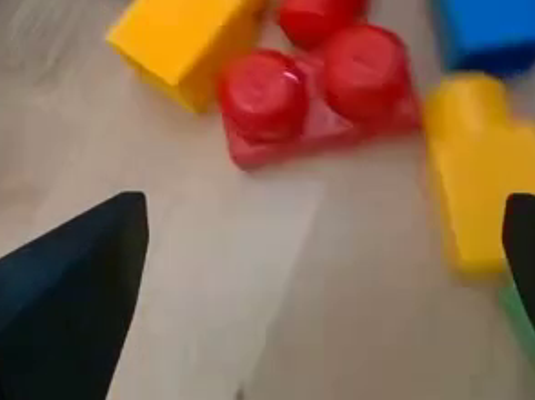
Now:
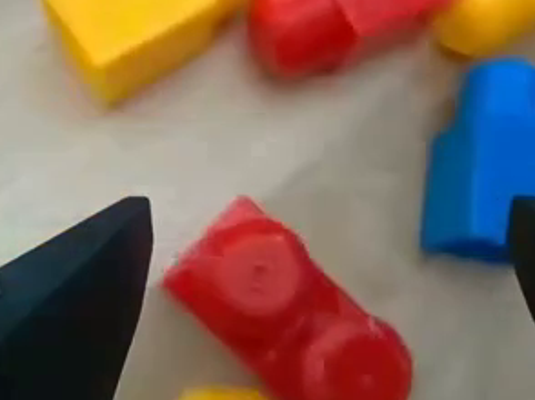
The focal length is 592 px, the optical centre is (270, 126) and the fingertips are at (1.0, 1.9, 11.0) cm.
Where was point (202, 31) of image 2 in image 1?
[246, 23]
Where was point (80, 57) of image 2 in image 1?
[162, 84]
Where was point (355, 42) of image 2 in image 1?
out of view
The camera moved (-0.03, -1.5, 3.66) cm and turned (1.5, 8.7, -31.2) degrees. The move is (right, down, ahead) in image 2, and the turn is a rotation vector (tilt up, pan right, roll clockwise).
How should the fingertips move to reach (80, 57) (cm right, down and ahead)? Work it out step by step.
Same point in image 1: (162, 84)
Lens distortion: small
Corrected for the turn = (162, 84) rotated by (-1.5, -8.7, 31.2) degrees = (106, 22)
Parallax in y = 22 - 57 = -35 px
Pixels from centre = 22 - 126 = -104 px
Depth = (focal length · move down - pixels from centre · move ahead) / parallax = (592 · (-1.5) - (-104) · 3.66) / (-35) = (-888 - (-380.64)) / (-35) = -507.36 / (-35) = 14.5 cm
Right of the camera = (x - centre x) · depth / focal length = (80 - 270) · 14.5 / 592 = -4.7 cm
Down from the camera = (y - centre y) · depth / focal length = (57 - 126) · 14.5 / 592 = -1.7 cm
From the fingertips = (right, down, depth) - fingertips = (-4.7, -1.7, 14.5) - (1.0, 1.9, 11.0) = (-5.7, -3.6, 3.5) cm
Is that point where the fingertips would close? no
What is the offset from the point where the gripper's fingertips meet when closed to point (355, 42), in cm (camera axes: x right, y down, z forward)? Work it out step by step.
Same point in image 1: out of view, so can't triangulate
Estimated depth ≈ 16.5 cm
Right of the camera = (x - centre x) · depth / focal length = (355 - 270) · 16.5 / 592 = 2.4 cm
Down from the camera = (y - centre y) · depth / focal length = (42 - 126) · 16.5 / 592 = -2.3 cm
From the fingertips = (right, down, depth) - fingertips = (2.4, -2.3, 16.5) - (1.0, 1.9, 11.0) = (1.4, -4.2, 5.5) cm
Is that point where the fingertips would close? no
